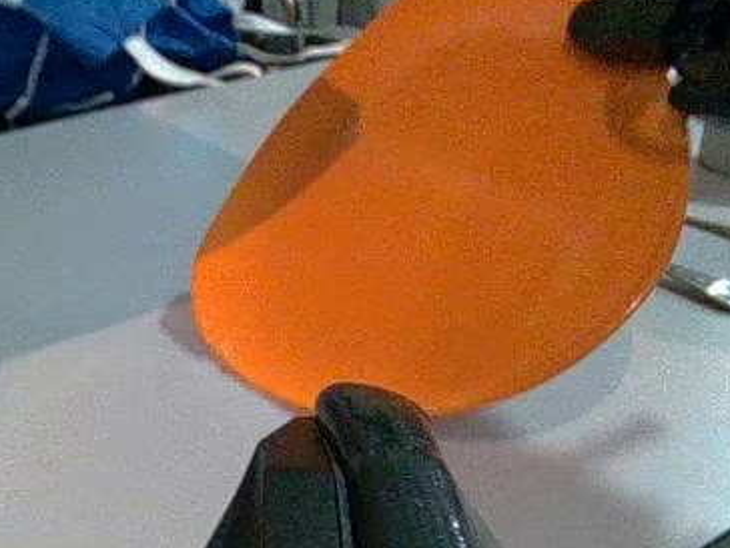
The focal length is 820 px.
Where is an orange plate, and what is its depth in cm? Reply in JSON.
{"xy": [502, 274], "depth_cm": 33.5}
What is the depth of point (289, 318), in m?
0.389
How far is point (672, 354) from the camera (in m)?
0.361
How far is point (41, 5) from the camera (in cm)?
84.7
